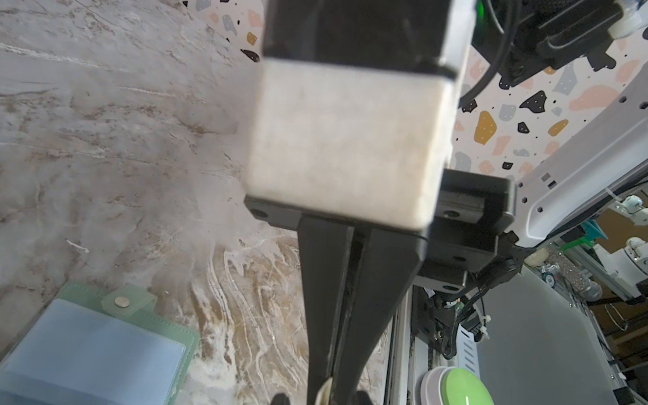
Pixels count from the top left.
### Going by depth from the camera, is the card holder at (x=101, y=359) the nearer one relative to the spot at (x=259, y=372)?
yes

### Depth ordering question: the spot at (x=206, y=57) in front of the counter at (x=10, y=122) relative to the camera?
no

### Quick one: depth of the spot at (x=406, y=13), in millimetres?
47

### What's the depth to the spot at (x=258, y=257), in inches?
14.0

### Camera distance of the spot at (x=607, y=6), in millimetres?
160

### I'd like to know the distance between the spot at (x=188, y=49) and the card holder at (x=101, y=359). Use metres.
0.471

